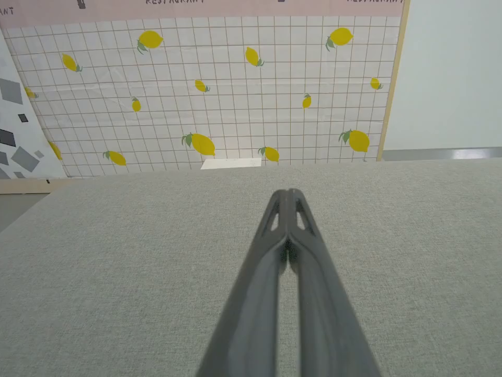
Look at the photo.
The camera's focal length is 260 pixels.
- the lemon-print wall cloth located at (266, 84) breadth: 18.6in
